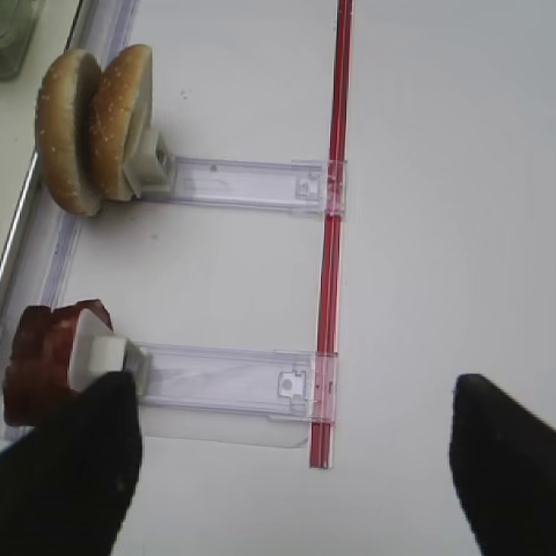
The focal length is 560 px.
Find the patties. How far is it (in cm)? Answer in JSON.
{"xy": [44, 352], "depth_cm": 26.3}
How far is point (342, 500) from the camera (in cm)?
29.2
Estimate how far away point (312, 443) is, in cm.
30.2
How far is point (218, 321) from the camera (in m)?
0.330
